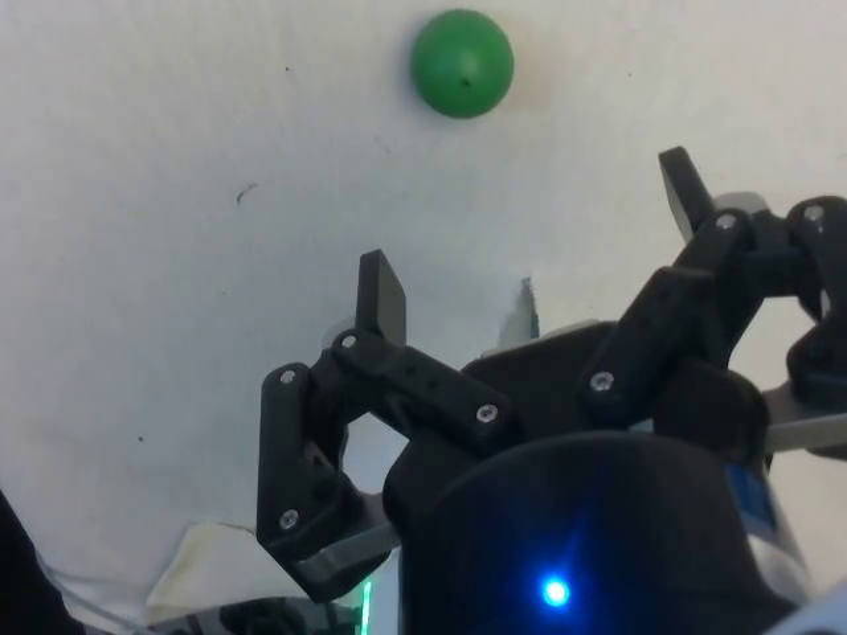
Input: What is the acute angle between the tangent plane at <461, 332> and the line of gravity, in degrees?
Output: 90
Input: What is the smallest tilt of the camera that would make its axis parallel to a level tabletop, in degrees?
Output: 52
